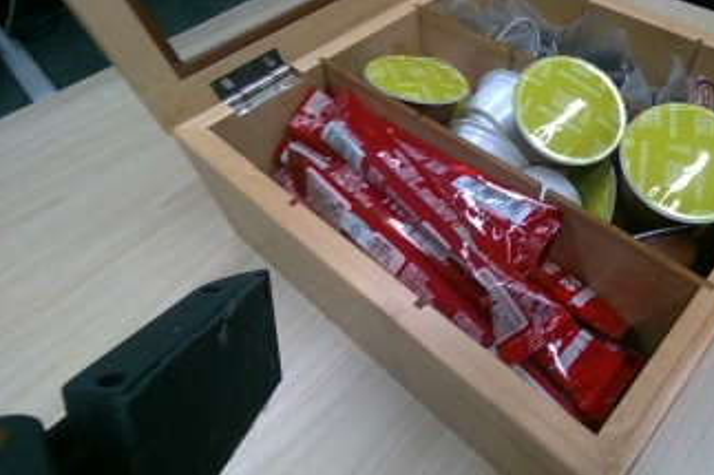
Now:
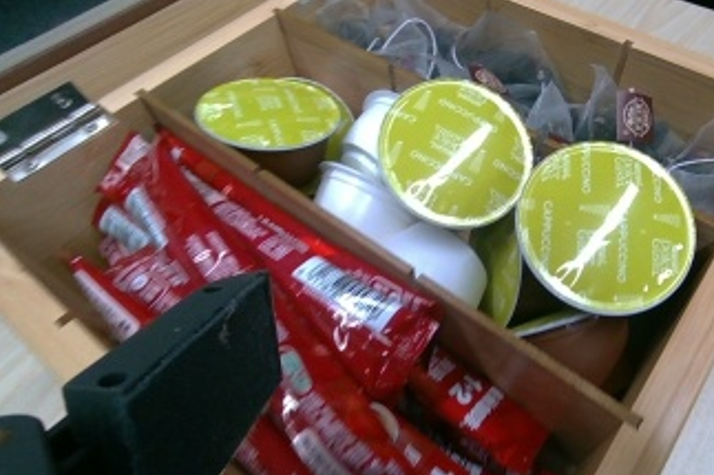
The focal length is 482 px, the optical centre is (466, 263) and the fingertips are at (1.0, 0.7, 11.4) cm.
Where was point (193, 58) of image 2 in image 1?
[358, 36]
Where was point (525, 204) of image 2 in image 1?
[626, 143]
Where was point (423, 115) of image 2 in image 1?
[546, 81]
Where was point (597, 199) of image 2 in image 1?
[680, 142]
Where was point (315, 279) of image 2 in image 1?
[468, 188]
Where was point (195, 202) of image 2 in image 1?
[378, 131]
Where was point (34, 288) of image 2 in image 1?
[269, 181]
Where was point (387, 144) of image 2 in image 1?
[520, 99]
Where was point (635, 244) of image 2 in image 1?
[709, 175]
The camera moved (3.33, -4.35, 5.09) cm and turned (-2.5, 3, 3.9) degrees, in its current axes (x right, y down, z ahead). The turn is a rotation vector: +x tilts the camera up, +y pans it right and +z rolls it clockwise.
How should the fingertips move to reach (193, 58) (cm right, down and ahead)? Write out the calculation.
In image 1: (358, 36)
Lens distortion: small
With the camera's turn undone = (358, 36) rotated by (2.5, -3, -3.9) degrees = (312, 15)
Shift in x = 312 − 193 = 119 px
Pixels from centre = 312 − 466 = -154 px
Depth = (focal length × move right − pixels from centre × move ahead) / shift = (482 × 3.33 − (-154) × 5.09) / 119 = (1605.06 − (-783.86)) / 119 = 2388.92 / 119 = 20.1 cm
Right of the camera ≈ -11.5 cm
Down from the camera ≈ -8.7 cm
Offset = (right, down, depth) − fingertips = (-11.5, -8.7, 20.1) − (1.0, 0.7, 11.4) = (-12.5, -9.4, 8.7) cm
Between the fingers? no
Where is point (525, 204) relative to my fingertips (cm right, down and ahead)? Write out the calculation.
In image 1: (626, 143)
Lens distortion: small
With the camera's turn undone = (626, 143) rotated by (2.5, -3, -3.9) degrees = (591, 113)
Shift in y = 113 − 204 = -91 px
Pixels from centre = 113 − 263 = -150 px
Depth = (focal length × move down − pixels from centre × move ahead) / shift = (482 × (-4.35) − (-150) × 5.09) / (-91) = (-2096.7 − (-763.5)) / (-91) = -1333.2 / (-91) = 14.7 cm
Right of the camera = (x − centre x) × depth / focal length = (525 − 466) × 14.7 / 482 = 1.8 cm
Down from the camera = (y − centre y) × depth / focal length = (204 − 263) × 14.7 / 482 = -1.8 cm
Offset = (right, down, depth) − fingertips = (1.8, -1.8, 14.7) − (1.0, 0.7, 11.4) = (0.8, -2.5, 3.3) cm
Between the fingers? no
